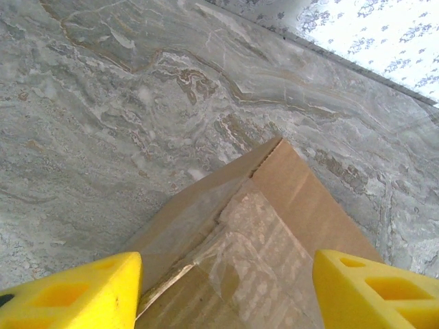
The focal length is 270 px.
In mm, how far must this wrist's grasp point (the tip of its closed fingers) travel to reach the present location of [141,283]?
32

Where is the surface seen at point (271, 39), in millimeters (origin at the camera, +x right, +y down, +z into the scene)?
(79, -204, 432)

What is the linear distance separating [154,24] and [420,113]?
61.3 cm

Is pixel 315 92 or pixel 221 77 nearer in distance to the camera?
pixel 221 77

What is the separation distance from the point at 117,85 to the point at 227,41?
181mm

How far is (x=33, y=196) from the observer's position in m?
0.224

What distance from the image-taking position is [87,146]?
0.255 m

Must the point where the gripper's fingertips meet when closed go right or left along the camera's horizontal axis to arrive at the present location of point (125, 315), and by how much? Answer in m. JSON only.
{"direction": "left", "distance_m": 0.030}

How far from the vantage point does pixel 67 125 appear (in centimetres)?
25.2

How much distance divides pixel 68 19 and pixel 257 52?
0.249m

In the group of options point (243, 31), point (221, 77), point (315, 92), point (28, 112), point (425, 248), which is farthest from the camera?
point (425, 248)

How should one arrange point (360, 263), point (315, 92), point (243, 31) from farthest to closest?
point (315, 92) > point (243, 31) > point (360, 263)

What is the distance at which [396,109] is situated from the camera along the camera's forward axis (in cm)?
56.6

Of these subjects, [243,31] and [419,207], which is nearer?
[243,31]

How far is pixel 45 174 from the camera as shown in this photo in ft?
0.762

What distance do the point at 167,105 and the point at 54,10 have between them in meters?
0.148

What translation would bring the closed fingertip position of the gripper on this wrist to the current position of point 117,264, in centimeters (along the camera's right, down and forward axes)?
(-3.3, -0.6, -1.4)

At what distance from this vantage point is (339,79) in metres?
0.493

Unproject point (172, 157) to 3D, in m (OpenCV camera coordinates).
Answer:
(-0.055, -0.008, 0.293)

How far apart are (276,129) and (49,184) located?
280 mm

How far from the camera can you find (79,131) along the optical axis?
0.255 meters

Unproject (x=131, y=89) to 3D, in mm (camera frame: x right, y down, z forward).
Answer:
(-99, -83, 293)

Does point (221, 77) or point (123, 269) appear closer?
point (123, 269)

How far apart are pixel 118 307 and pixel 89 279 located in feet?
0.038

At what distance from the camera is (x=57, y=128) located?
24.7 centimetres

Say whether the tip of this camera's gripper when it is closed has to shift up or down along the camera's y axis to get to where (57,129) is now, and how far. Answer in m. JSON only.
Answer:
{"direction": "up", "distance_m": 0.068}

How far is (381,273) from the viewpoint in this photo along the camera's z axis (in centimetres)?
7.0
